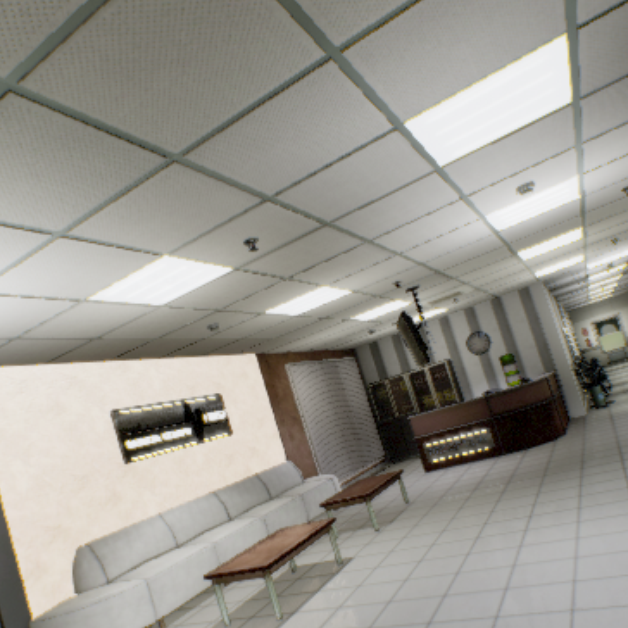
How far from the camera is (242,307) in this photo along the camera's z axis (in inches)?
271

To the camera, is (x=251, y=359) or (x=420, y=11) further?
(x=251, y=359)

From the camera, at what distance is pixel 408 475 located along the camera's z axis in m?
11.5

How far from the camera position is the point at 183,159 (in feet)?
10.6

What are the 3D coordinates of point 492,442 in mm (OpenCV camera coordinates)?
(3426, 2523, 10522)

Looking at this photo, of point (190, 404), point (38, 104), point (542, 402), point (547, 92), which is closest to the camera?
point (38, 104)

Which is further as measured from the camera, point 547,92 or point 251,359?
point 251,359

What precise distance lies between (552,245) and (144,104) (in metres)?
8.19

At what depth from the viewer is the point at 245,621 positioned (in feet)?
16.5

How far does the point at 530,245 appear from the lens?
28.8 feet

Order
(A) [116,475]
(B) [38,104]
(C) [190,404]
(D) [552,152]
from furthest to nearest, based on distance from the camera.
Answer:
1. (C) [190,404]
2. (A) [116,475]
3. (D) [552,152]
4. (B) [38,104]

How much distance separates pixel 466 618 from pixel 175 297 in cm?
390

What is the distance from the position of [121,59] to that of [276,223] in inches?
90.1

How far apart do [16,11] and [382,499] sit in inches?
355

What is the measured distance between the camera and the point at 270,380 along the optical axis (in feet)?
36.0

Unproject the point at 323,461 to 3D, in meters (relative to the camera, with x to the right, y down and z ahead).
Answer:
(0.19, 3.18, 11.42)

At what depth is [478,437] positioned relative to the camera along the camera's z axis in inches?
419

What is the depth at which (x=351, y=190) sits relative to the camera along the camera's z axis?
14.4ft

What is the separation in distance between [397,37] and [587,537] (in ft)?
14.2

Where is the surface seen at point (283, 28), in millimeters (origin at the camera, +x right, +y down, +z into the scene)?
(-132, -1163, 2484)

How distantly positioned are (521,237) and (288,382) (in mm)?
5608

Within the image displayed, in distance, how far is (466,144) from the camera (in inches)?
168

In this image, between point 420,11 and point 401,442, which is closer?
point 420,11
